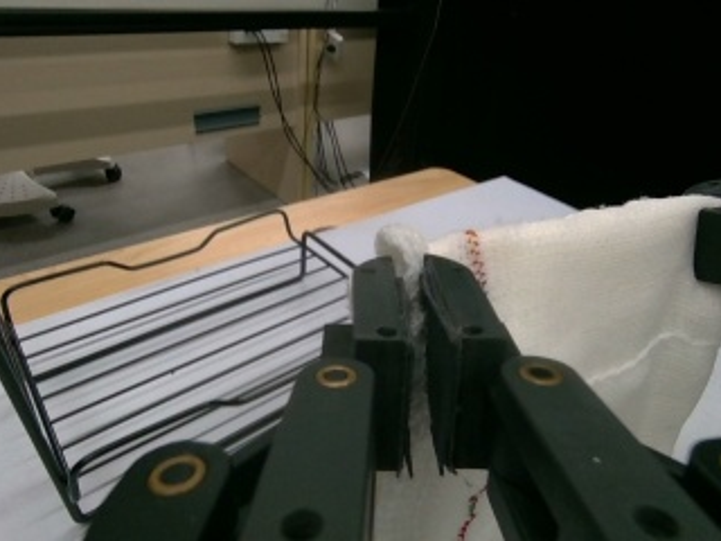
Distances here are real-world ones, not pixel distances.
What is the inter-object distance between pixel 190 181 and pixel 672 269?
6.562 feet

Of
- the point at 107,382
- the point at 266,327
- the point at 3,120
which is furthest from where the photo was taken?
the point at 3,120

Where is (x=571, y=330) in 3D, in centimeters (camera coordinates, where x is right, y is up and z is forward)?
(5.0, -1.4, 11.7)

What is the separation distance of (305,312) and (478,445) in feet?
0.986

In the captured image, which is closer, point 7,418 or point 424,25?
point 7,418

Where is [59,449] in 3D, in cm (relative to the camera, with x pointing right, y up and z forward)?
(-14.4, -8.6, 23.1)

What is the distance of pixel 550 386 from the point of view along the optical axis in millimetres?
57

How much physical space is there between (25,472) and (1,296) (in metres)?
0.182

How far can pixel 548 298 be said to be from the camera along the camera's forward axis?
110 mm

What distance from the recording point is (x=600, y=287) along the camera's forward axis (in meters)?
0.116

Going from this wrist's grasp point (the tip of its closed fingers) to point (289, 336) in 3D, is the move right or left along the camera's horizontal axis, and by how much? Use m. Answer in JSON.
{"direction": "left", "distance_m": 0.058}

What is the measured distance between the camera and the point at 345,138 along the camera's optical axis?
6.072 feet

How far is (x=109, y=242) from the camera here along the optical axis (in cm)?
153.3

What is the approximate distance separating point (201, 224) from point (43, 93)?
2.060ft

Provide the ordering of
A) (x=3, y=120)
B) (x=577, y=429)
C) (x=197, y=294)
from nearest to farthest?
(x=577, y=429), (x=197, y=294), (x=3, y=120)

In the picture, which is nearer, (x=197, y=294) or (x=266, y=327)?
(x=266, y=327)

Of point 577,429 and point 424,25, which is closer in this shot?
point 577,429

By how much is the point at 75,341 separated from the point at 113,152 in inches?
45.86

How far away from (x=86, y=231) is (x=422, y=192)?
4.514ft

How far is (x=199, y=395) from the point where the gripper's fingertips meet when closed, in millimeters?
216

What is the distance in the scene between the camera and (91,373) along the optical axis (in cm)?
29.8

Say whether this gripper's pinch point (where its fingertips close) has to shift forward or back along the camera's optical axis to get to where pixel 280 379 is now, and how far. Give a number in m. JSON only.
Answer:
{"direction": "forward", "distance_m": 0.193}

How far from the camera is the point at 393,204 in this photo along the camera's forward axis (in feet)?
1.843

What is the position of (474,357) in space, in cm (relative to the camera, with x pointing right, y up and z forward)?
(1.5, -1.1, 6.5)

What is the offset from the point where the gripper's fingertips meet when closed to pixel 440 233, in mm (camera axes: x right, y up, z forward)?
(70, 44, 367)

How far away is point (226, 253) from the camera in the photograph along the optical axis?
450mm

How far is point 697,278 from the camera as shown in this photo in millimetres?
144
